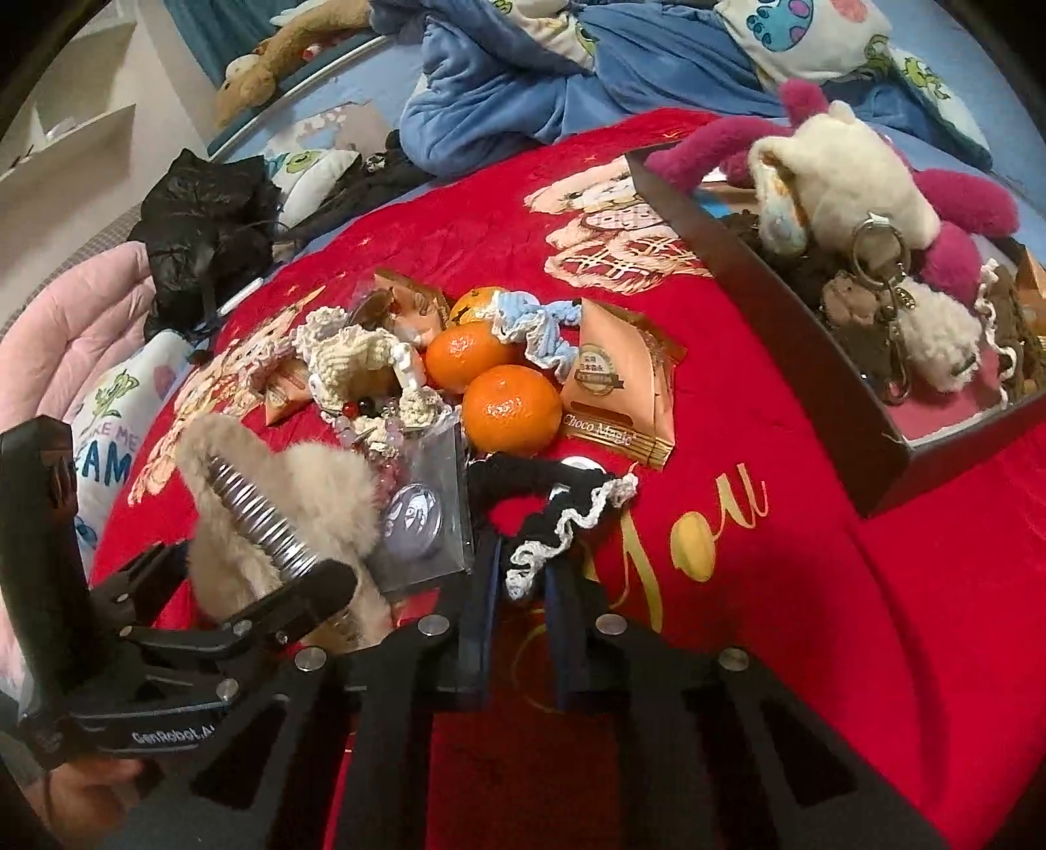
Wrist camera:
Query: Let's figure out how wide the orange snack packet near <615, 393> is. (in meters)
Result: about 0.04 meters
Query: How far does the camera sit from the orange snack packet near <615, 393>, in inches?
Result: about 5 inches
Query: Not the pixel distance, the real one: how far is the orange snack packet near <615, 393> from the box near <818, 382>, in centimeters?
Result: about 7 centimeters
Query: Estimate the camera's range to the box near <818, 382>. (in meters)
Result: about 0.10 meters
